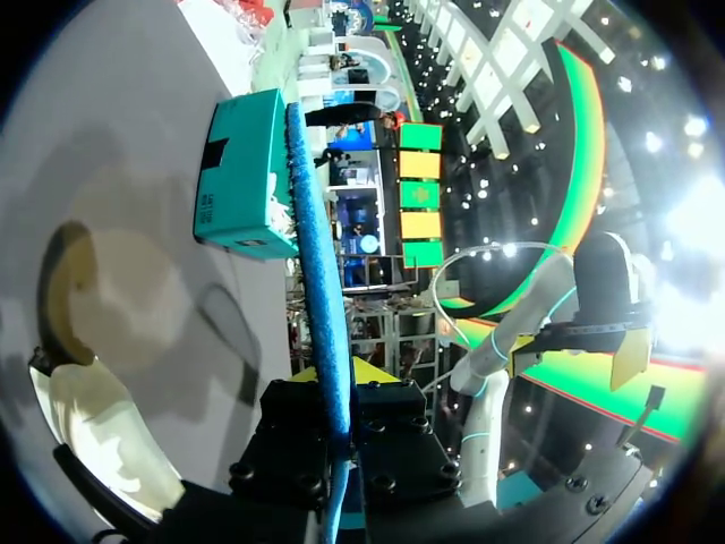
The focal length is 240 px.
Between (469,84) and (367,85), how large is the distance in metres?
2.825

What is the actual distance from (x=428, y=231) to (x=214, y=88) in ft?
23.628

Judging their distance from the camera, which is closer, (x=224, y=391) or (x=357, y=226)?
(x=224, y=391)

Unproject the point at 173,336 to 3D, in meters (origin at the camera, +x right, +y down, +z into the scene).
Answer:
(-0.263, 0.097, 0.270)

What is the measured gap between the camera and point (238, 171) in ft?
1.130

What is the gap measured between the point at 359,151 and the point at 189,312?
7.354 m

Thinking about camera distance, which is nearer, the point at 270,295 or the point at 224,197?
the point at 224,197

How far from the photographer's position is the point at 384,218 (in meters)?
6.872

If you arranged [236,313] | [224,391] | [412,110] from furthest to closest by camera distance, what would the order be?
[412,110]
[236,313]
[224,391]

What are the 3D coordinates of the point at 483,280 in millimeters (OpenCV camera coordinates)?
(3552, 293, 5854)

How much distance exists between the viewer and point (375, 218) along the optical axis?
669.9 centimetres

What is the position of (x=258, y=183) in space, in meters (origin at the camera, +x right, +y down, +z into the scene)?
(-0.149, -0.138, 0.343)

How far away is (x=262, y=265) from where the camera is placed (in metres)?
0.691

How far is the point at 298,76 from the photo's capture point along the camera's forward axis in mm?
3910

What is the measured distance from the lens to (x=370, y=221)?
669.2cm

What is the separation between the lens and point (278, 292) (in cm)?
84.9

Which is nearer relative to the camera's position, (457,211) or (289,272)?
(289,272)

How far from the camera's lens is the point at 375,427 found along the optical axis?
0.062 m

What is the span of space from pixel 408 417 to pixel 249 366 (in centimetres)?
57.6

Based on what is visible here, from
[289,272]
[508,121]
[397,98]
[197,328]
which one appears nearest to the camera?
[197,328]

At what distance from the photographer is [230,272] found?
19.05 inches

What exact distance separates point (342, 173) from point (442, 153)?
3300 millimetres

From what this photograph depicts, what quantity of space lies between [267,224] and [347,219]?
6.430 meters
